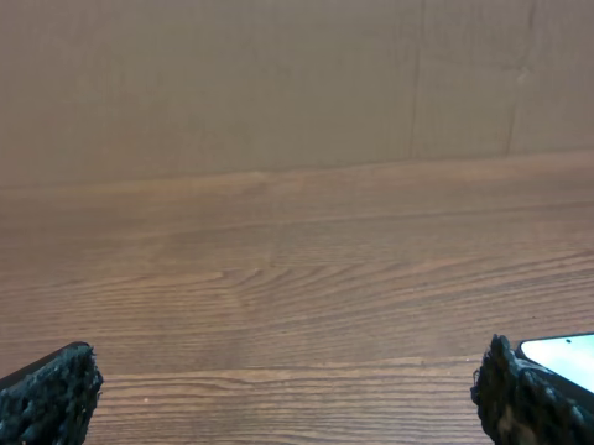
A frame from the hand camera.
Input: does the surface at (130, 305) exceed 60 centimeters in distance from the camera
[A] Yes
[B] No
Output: B
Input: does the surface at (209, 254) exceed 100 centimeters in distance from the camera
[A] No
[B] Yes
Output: A
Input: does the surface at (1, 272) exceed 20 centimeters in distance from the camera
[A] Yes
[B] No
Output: A
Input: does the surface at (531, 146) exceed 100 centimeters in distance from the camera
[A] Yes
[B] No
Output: B
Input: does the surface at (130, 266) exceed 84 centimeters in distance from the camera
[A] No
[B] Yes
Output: A
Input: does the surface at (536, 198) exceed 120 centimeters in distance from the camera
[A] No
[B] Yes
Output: A
